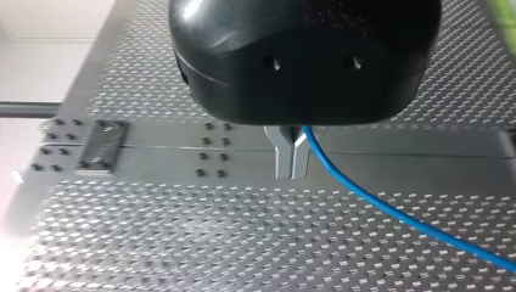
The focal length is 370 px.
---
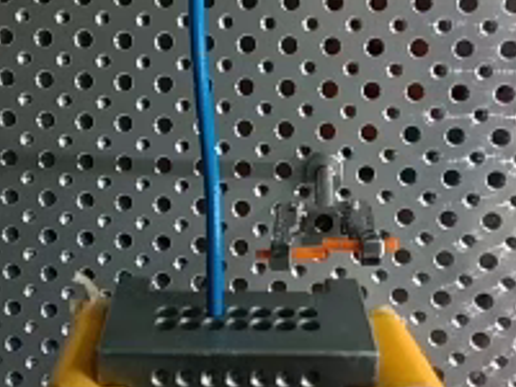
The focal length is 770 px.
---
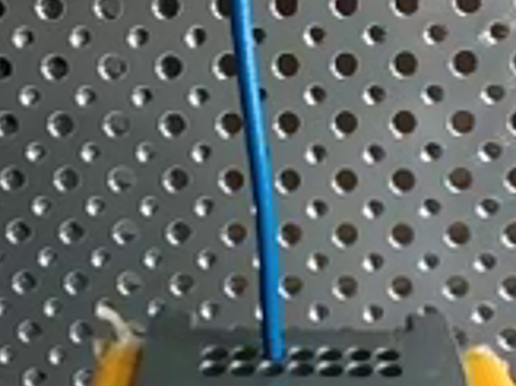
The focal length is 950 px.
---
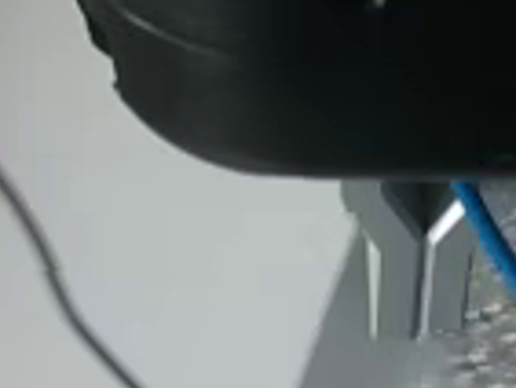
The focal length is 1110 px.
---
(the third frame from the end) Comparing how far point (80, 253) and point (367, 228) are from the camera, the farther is point (80, 253).
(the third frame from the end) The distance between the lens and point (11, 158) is 15.6 inches.
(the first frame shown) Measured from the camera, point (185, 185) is 20.2 inches away.
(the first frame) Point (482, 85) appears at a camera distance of 24.3 inches.
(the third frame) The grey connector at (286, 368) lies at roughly 5.1 inches from the camera.
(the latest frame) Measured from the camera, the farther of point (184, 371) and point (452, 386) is point (184, 371).
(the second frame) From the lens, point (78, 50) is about 14.9 inches away.
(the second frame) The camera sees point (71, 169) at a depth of 15.3 inches.
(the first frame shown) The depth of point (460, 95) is 23.8 inches.
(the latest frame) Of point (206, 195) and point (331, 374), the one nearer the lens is point (331, 374).
